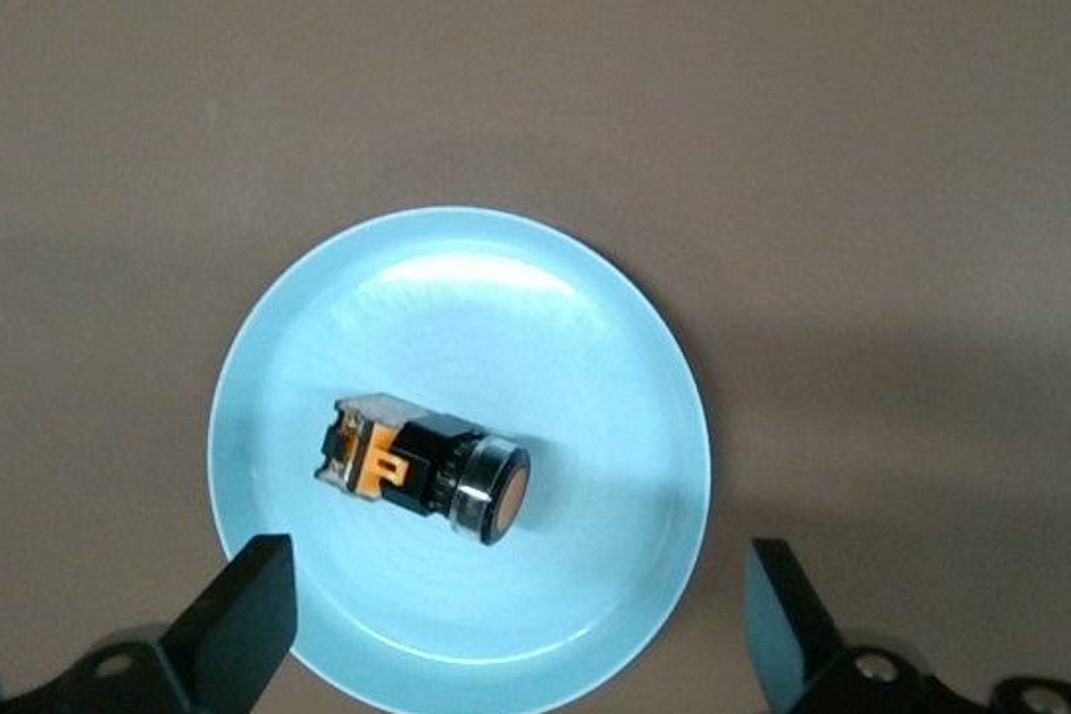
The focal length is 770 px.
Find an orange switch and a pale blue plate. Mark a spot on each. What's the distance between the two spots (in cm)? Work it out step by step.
Orange switch: pixel (422, 471), depth ≈ 25.3 cm
Pale blue plate: pixel (592, 323), depth ≈ 27.5 cm
Gap in the image plane ≈ 7.4 cm
Depth gap = 27.5 - 25.3 = 2.2 cm
Distance = sqrt(gap in the image plane^2 + depth gap^2) = sqrt(7.4^2 + 2.2^2) = 7.7 cm
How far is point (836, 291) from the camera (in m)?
0.272
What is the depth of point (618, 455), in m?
0.274
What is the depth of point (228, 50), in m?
0.307
